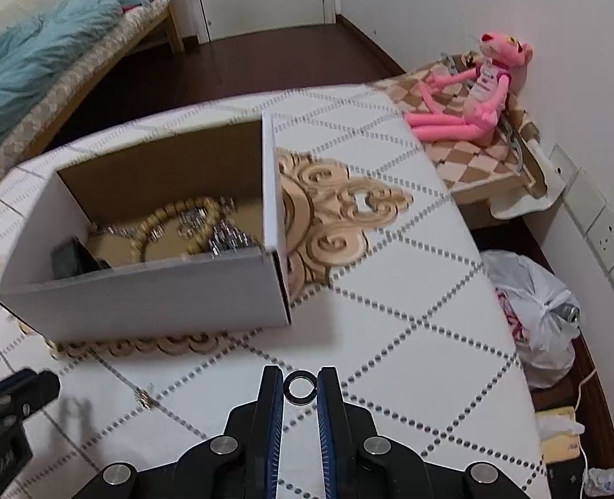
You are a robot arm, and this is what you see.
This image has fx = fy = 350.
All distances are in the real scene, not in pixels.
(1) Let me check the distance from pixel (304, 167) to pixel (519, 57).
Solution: The estimated distance from pixel (519, 57) to pixel (304, 167) is 62.6cm.
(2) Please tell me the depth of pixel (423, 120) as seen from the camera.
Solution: The distance from the camera to pixel (423, 120) is 71.8cm.
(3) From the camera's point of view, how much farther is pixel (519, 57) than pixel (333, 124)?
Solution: Relative to the camera, pixel (519, 57) is deeper than pixel (333, 124) by 22.0cm.
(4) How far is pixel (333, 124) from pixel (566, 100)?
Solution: The actual distance between pixel (333, 124) and pixel (566, 100) is close to 52.5cm.
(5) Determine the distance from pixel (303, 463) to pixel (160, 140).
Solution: The segment joining pixel (303, 463) and pixel (160, 140) has a length of 22.5cm.
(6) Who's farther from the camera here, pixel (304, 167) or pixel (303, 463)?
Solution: Given pixel (304, 167) and pixel (303, 463), the farther one from the lens is pixel (304, 167).
